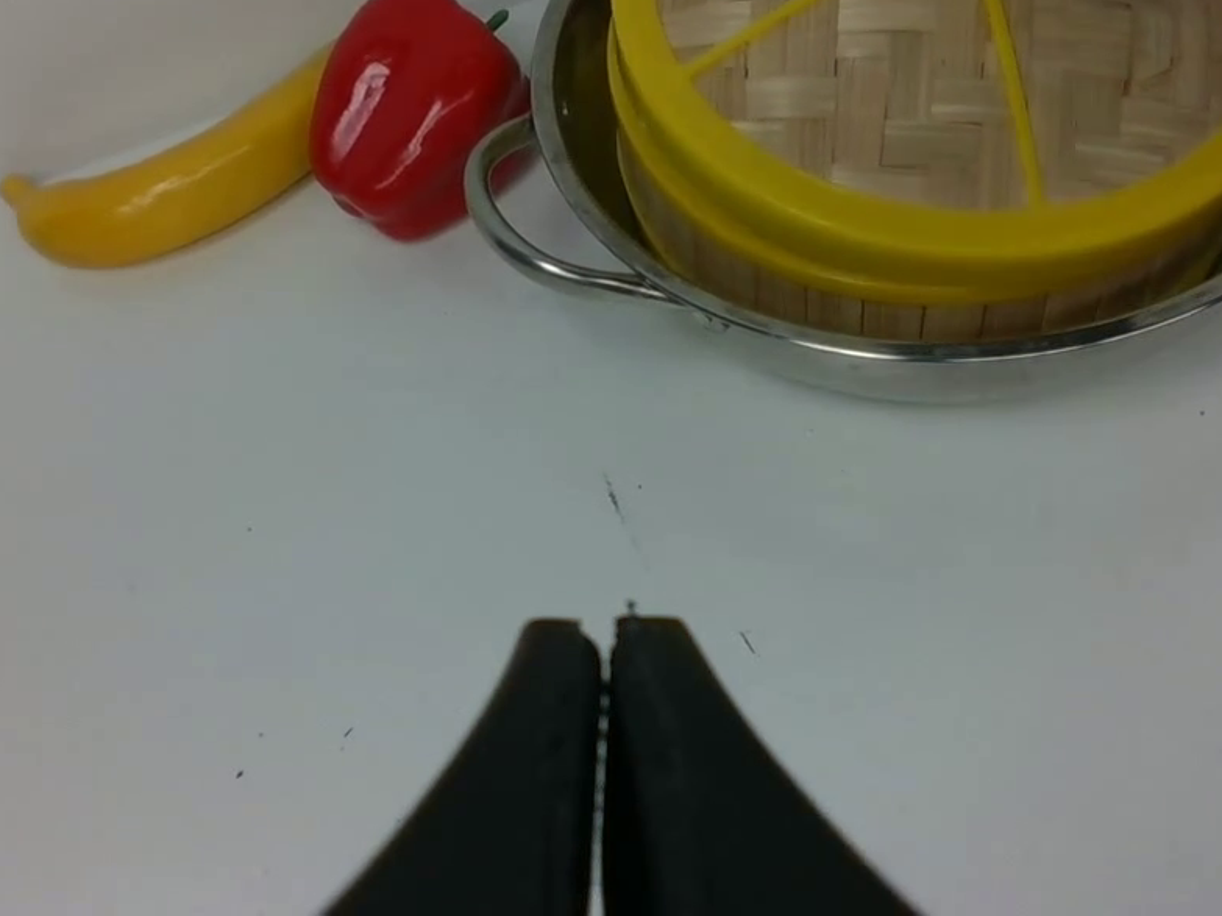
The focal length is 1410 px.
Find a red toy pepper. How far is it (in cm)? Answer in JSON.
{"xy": [423, 83], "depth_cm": 51.1}
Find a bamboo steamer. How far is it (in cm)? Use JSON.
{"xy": [951, 130], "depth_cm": 41.3}
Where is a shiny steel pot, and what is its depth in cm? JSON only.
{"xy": [896, 372], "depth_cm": 41.5}
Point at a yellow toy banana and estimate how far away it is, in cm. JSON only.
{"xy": [111, 219], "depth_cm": 54.9}
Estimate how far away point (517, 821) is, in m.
0.08
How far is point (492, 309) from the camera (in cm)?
52.8
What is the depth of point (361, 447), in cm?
50.1
